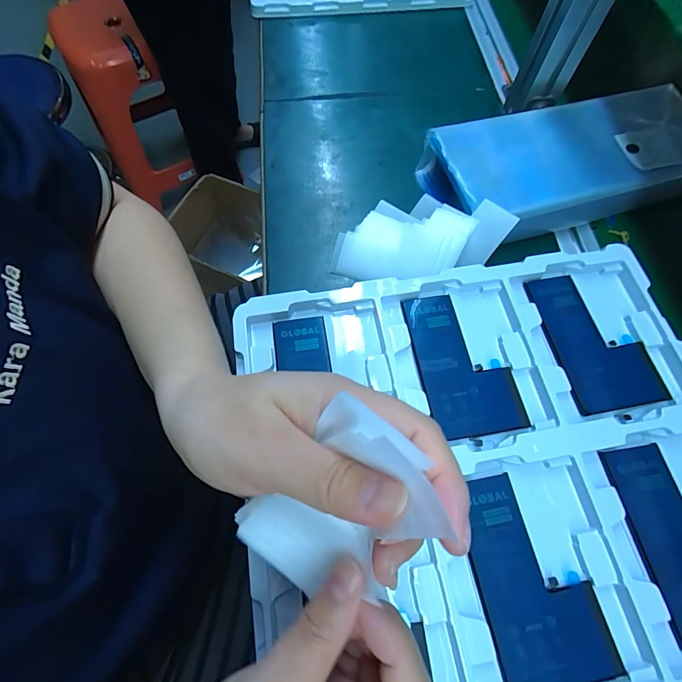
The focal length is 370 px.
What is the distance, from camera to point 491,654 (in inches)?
7.91

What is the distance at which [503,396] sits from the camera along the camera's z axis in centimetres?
25.9

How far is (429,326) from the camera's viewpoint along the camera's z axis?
27.8cm

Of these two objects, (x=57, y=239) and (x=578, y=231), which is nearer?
(x=57, y=239)

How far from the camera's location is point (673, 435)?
0.244 meters

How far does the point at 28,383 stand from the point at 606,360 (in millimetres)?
353

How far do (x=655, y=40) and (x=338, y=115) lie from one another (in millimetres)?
901

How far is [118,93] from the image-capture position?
98.0cm

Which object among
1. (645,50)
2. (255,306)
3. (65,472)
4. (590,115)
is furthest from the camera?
(645,50)

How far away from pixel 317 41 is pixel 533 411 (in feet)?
1.885

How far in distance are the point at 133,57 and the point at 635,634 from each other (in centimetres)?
130.1

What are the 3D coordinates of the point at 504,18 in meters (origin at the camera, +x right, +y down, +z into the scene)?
(0.281, -0.554, 0.633)

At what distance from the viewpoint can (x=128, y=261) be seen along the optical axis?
246mm

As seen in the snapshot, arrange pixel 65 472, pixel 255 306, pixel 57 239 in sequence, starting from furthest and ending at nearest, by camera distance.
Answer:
pixel 255 306, pixel 57 239, pixel 65 472

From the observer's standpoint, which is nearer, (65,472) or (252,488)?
(252,488)

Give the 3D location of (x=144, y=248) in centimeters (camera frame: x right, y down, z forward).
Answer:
(-13.9, -6.5, 26.0)

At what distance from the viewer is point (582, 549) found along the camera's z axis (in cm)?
22.2

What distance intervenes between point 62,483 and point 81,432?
2.4 centimetres

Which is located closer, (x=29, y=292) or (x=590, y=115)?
(x=29, y=292)

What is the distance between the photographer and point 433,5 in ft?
1.755

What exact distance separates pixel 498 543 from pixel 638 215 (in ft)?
1.312

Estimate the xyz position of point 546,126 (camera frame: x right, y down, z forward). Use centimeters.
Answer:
(21.4, -22.4, 38.3)

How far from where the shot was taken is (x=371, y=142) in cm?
43.6
